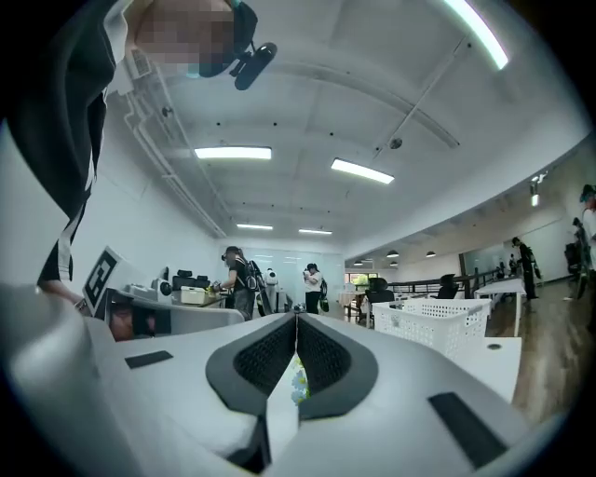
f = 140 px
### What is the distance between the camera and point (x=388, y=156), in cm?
Estimated at 239.0 centimetres.

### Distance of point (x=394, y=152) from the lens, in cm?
226.7 centimetres from the camera.

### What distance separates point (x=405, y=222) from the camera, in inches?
The camera is 118.9 inches from point (x=405, y=222).

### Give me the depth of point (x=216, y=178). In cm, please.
Around 336.2 centimetres.

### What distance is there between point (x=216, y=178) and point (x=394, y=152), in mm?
That's roughly 4364 millimetres.

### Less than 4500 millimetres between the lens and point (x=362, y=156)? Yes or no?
Yes.

